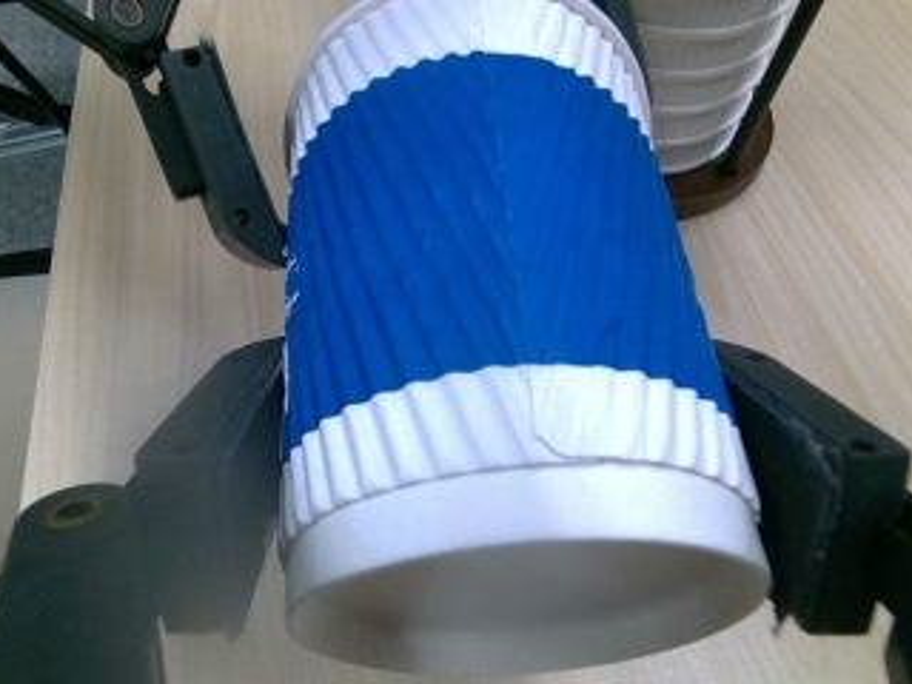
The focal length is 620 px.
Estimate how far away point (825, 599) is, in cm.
7.2
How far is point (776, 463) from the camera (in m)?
0.078
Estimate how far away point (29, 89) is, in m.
1.294
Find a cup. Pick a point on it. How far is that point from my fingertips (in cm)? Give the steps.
Where the fingertips would meet: at (481, 377), depth ≈ 11.2 cm
Cup: at (485, 240), depth ≈ 7.2 cm
Ahead = object depth - fingertip depth = 7.2 - 11.2 = -4.0 cm
Right of the fingertips ≈ -0.3 cm
Down from the fingertips ≈ -1.8 cm
Distance = √(ahead² + right² + down²) = √((-4.0)² + (-0.3)² + (-1.8)²) = 4.4 cm
